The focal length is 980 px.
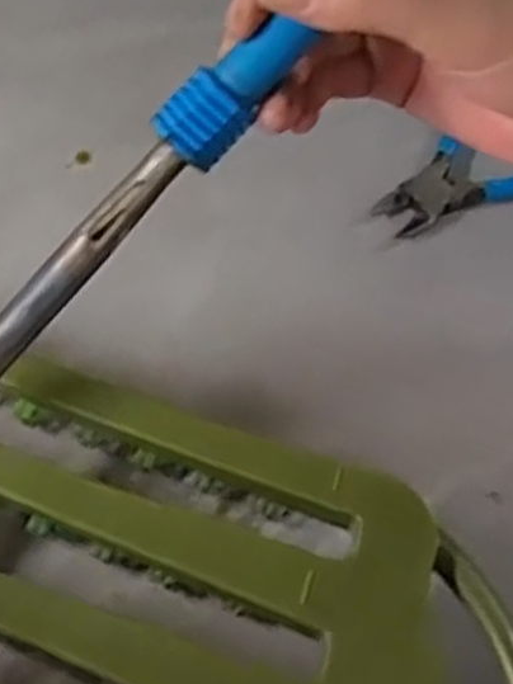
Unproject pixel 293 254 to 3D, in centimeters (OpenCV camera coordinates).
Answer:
(1.6, -3.9, 43.8)

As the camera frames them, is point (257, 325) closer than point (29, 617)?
No

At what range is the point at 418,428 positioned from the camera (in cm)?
41.8

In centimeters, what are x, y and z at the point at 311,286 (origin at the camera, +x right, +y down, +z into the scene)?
(2.4, -2.5, 43.6)

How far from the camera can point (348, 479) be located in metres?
0.35

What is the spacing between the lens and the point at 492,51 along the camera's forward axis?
0.28m

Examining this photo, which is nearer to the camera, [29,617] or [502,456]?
[29,617]

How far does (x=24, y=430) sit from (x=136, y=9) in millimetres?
240

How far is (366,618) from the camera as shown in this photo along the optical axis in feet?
1.08

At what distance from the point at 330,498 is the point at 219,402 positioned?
8.1 centimetres

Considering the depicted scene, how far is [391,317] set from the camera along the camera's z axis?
0.44 metres

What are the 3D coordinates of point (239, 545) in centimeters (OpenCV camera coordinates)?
(-0.7, 6.6, 34.0)

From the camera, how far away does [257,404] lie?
16.24 inches

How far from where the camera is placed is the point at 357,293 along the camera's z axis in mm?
439

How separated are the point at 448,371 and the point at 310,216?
0.09 m

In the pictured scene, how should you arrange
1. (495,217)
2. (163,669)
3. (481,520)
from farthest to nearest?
(495,217) → (481,520) → (163,669)

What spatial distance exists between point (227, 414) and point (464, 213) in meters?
0.14

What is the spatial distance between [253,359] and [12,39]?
222 mm

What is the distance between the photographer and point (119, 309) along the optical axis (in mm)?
411

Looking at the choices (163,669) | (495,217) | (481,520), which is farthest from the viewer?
(495,217)

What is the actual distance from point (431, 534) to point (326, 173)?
174 millimetres

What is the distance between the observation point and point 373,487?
13.66 inches
